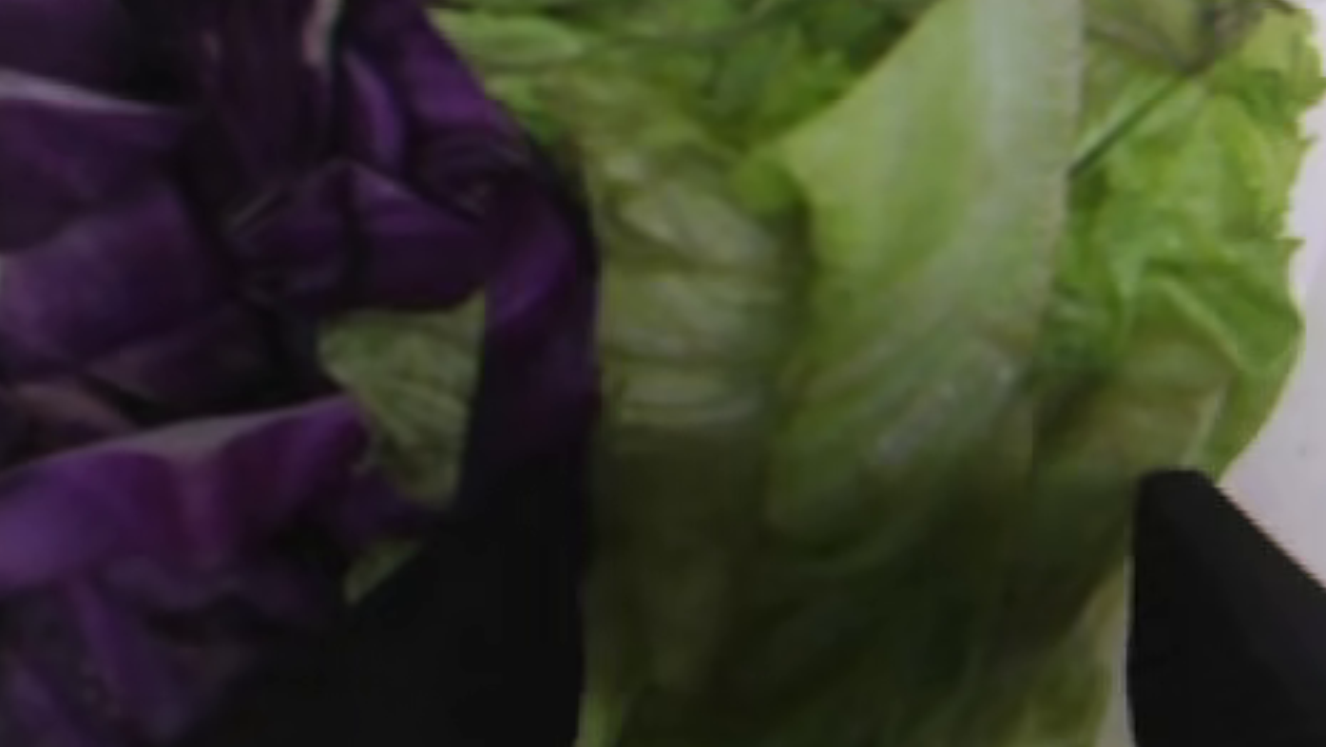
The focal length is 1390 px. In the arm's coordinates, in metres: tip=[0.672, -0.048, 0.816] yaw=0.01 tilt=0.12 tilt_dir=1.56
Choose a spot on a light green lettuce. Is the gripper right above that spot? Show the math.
Light green lettuce: at (908, 269)
Where the gripper would land: (855, 570)
Gap right in the image ≈ 0.004 m
Gap up in the image ≈ 0.028 m
Image right, in the arm's axes = (cos(yaw), sin(yaw)) = (cos(0.01), sin(0.01)) = (1.000, 0.010)
Image up, in the arm's axes = (-sin(yaw), cos(yaw)) = (-0.010, 1.000)
Move = gap right · image right + gap up · image up = 0.004 · (1.000, 0.010) + 0.028 · (-0.010, 1.000) = (0.004, 0.028) m
Goal = tip + move = (0.672, -0.048) + (0.004, 0.028) = (0.676, -0.020) m
Distance to move = √(0.004² + 0.028²) = 0.028 m
Lined up (within 0.02 m)? 0.028 ≥ 0.02, so no
